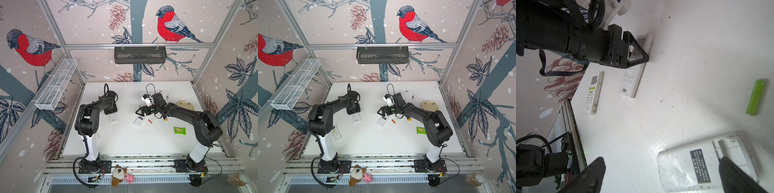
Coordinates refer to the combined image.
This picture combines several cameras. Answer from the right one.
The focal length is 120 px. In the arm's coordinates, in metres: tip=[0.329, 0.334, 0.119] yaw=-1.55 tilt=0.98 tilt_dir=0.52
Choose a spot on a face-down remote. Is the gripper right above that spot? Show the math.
Face-down remote: pixel (685, 170)
Going straight down, the gripper lands at: (697, 153)
Error right in the picture ≈ -0.019 m
Error up in the picture ≈ -0.022 m
Picture right, in the arm's axes = (cos(yaw), sin(yaw)) = (cos(-1.55), sin(-1.55)) = (0.021, -1.000)
Picture up, in the arm's axes = (-sin(yaw), cos(yaw)) = (1.000, 0.021)
Move = error right * picture right + error up * picture up = -0.019 * (0.021, -1.000) + (-0.022) * (1.000, 0.021) = (-0.022, 0.019) m
Goal = tip + move = (0.329, 0.334) + (-0.022, 0.019) = (0.307, 0.353) m
Distance to move = sqrt((-0.022)^2 + 0.019^2) = 0.029 m
Lined up (within 0.02 m)? 0.029 >= 0.02, so no
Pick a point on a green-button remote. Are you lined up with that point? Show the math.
Green-button remote: pixel (592, 93)
Going straight down, the gripper lands at: (697, 153)
Error right in the picture ≈ -0.337 m
Error up in the picture ≈ 0.157 m
Picture right, in the arm's axes = (cos(yaw), sin(yaw)) = (cos(-1.55), sin(-1.55)) = (0.021, -1.000)
Picture up, in the arm's axes = (-sin(yaw), cos(yaw)) = (1.000, 0.021)
Move = error right * picture right + error up * picture up = -0.337 * (0.021, -1.000) + 0.157 * (1.000, 0.021) = (0.150, 0.340) m
Goal = tip + move = (0.329, 0.334) + (0.150, 0.340) = (0.479, 0.674) m
Distance to move = sqrt(0.150^2 + 0.340^2) = 0.372 m
Lined up (within 0.02 m)? 0.372 >= 0.02, so no
